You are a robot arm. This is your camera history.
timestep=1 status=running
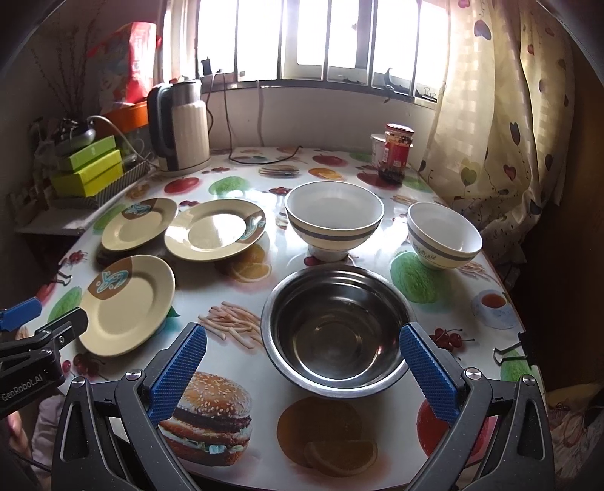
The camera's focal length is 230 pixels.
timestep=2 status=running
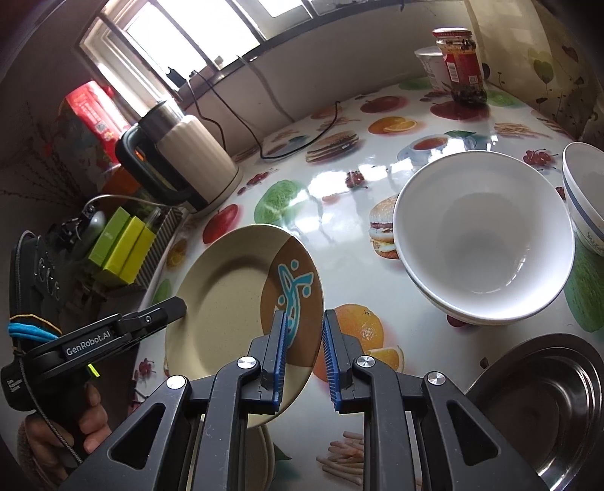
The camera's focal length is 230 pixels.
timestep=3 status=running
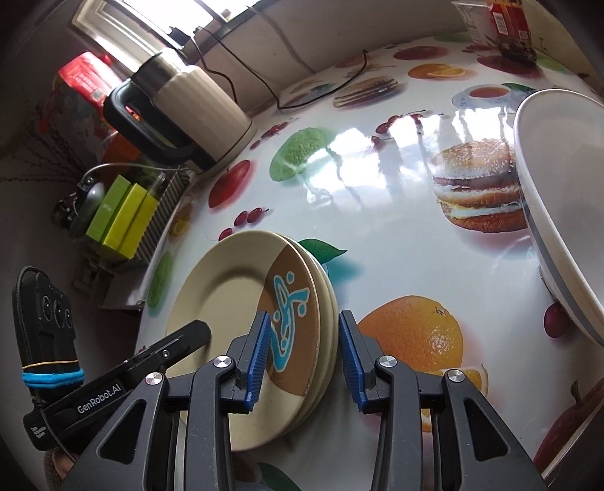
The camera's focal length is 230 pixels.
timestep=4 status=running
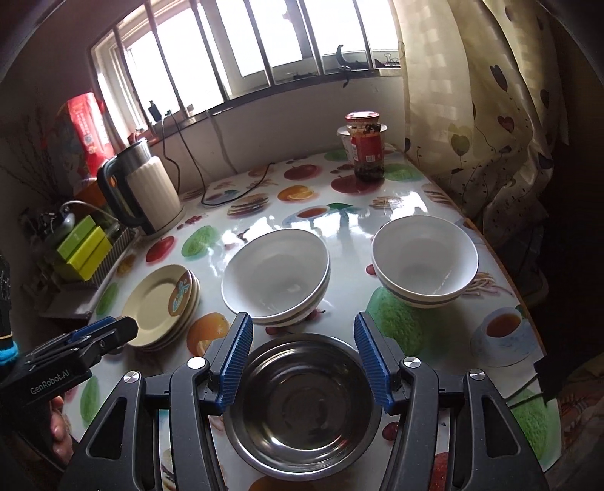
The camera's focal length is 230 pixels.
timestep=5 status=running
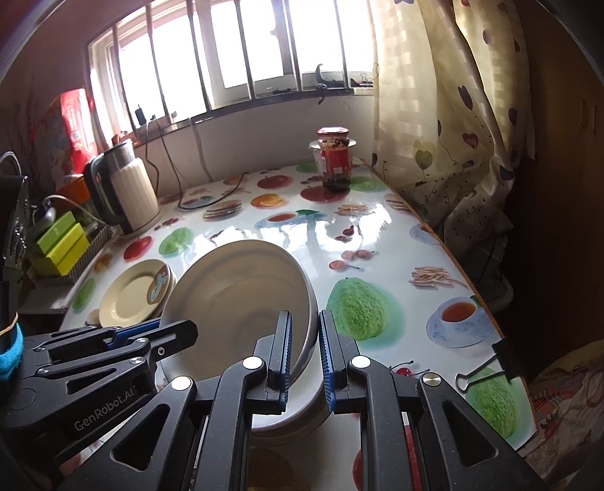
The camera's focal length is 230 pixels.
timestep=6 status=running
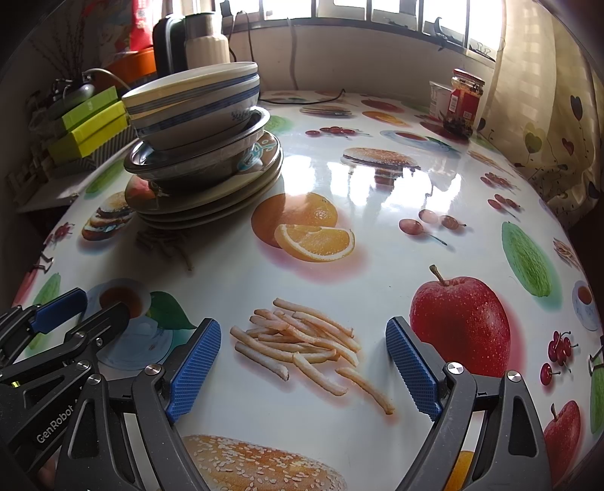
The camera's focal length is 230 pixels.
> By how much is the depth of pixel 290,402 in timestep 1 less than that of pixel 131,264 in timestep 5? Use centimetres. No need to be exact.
23 cm.
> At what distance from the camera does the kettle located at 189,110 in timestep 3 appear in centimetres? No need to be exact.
About 27 cm.
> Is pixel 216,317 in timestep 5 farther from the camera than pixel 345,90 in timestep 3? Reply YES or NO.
NO.
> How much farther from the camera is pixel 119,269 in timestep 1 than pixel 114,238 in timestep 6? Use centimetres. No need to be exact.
7 cm.
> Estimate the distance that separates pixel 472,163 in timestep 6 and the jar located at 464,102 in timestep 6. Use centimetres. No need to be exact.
About 15 cm.
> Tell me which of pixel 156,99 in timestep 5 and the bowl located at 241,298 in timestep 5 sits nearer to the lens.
The bowl located at 241,298 in timestep 5.
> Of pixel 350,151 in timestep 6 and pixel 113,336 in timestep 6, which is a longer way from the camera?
Pixel 350,151 in timestep 6.
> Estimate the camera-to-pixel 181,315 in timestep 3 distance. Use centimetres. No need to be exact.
About 17 cm.
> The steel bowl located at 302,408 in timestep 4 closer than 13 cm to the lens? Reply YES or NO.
NO.
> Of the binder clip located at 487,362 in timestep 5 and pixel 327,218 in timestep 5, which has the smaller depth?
The binder clip located at 487,362 in timestep 5.
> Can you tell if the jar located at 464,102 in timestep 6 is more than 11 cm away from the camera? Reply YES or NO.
YES.
